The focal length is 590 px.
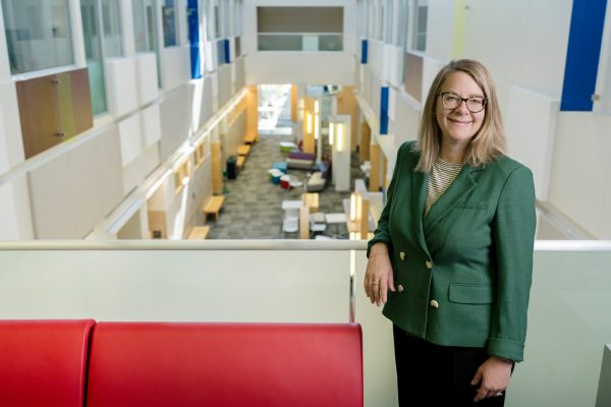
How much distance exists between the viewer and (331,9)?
24.7 meters

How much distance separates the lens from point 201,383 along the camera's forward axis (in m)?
2.00

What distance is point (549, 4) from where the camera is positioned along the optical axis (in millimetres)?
4523

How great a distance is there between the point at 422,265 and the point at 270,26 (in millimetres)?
24564

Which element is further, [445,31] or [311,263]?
[445,31]

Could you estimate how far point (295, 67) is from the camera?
22.8 meters

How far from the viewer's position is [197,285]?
2752 millimetres

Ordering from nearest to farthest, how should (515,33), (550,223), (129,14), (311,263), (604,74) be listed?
(311,263) → (604,74) → (550,223) → (515,33) → (129,14)

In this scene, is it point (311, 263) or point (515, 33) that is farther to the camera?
point (515, 33)

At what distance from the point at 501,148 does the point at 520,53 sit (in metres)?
3.80

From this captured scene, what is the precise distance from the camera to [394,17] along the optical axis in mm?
12461

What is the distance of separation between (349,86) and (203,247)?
23.7m

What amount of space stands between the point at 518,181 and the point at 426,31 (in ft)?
28.4

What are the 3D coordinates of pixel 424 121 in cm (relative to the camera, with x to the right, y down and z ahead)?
(38, -26, 191)

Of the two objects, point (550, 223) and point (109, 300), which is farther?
point (550, 223)

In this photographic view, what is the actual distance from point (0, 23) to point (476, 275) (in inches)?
167

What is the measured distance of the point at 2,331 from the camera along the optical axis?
6.68 feet

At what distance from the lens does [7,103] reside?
4.62 meters

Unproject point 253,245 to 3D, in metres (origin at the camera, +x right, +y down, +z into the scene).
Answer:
(-0.24, 0.19, 2.70)

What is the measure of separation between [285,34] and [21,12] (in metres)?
18.5

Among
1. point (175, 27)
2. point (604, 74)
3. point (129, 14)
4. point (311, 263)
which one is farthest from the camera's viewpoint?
point (175, 27)

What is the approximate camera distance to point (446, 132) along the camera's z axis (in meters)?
1.85

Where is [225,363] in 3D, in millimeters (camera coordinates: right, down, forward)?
(-271, 543, 2016)
